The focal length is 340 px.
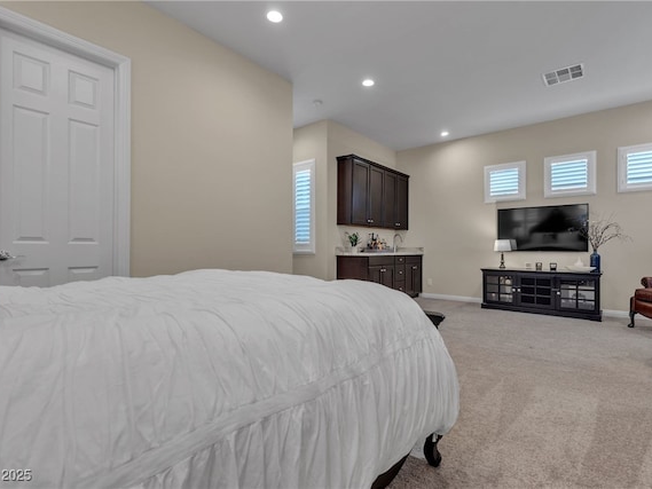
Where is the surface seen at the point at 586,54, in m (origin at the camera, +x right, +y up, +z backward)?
(2.72, 1.99, -3.47)

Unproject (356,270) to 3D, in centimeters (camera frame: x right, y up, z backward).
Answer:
(48, -41, -521)

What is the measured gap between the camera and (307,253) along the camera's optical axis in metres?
5.45

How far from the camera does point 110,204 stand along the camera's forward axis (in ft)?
8.73

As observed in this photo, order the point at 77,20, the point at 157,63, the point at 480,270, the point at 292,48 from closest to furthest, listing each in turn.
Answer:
1. the point at 77,20
2. the point at 157,63
3. the point at 292,48
4. the point at 480,270

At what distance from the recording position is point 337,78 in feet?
13.3

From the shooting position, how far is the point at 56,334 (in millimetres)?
622

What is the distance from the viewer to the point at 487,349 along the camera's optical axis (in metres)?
3.23

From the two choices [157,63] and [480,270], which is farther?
[480,270]

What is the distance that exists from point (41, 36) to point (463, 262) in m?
6.15

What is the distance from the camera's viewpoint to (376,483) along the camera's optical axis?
120 cm

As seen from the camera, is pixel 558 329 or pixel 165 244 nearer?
pixel 165 244

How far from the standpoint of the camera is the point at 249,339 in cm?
80

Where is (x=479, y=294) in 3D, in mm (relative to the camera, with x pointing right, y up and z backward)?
(2755, -904, -5998)

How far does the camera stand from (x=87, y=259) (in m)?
2.56

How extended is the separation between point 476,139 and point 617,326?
12.0 feet

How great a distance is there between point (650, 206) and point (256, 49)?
5.48 m

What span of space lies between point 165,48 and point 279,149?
4.64 feet

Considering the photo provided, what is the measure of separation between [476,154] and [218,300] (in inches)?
244

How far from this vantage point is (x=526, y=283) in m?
5.07

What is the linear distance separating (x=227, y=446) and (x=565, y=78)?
5089 mm

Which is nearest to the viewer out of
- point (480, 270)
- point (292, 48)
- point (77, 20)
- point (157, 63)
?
point (77, 20)

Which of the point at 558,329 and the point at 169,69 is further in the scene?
the point at 558,329
